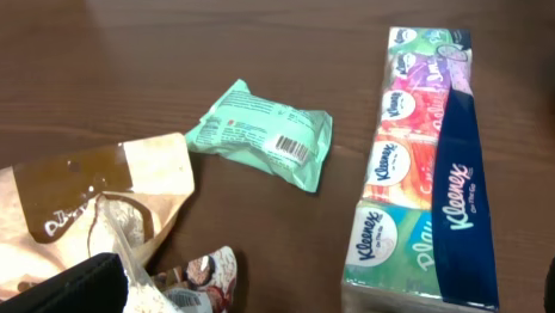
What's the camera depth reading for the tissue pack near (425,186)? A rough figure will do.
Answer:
218 millimetres
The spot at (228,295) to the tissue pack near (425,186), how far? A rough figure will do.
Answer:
132 millimetres
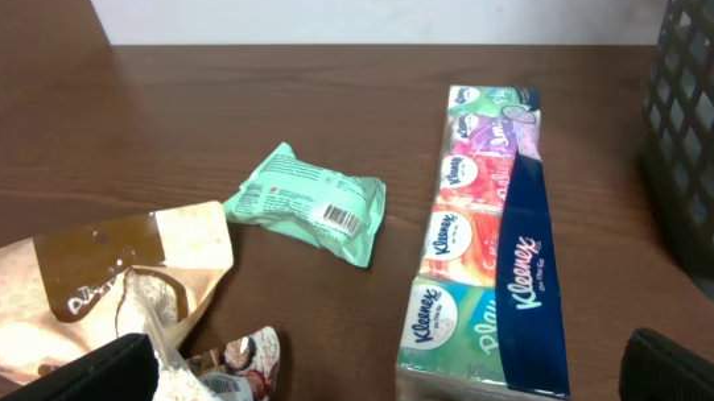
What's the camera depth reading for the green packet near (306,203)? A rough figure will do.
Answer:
296 millimetres
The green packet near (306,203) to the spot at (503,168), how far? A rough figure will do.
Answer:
132 millimetres
